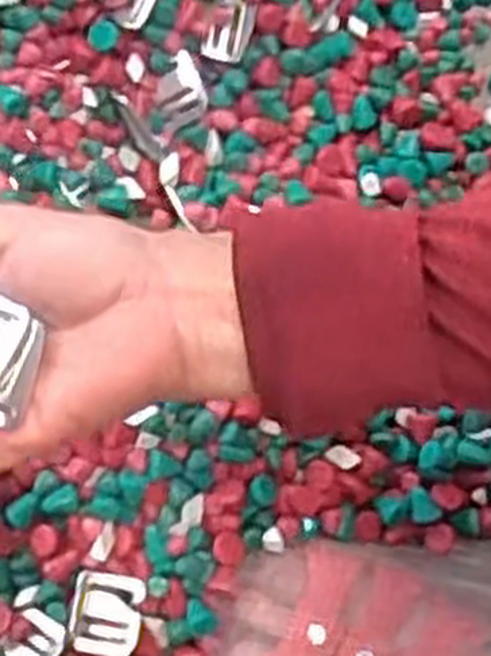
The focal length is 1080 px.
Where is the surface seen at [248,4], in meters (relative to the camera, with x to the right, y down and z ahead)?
(0.001, -0.159, 0.528)

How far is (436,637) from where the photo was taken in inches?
19.13

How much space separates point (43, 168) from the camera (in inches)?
19.64

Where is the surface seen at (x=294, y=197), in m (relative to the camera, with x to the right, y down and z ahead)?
(0.023, -0.062, 0.518)

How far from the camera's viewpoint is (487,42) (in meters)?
0.588

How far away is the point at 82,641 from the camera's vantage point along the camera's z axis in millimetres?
473

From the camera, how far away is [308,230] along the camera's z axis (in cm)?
35.5

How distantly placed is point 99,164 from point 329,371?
0.208 m

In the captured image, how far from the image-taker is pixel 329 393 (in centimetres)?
35.8

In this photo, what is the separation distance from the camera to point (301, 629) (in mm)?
490

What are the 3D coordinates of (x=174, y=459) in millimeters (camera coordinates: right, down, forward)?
(-32, 59, 484)

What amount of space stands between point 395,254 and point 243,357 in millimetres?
59

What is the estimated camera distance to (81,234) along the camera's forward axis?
0.358m

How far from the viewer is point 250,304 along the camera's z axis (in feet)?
1.164
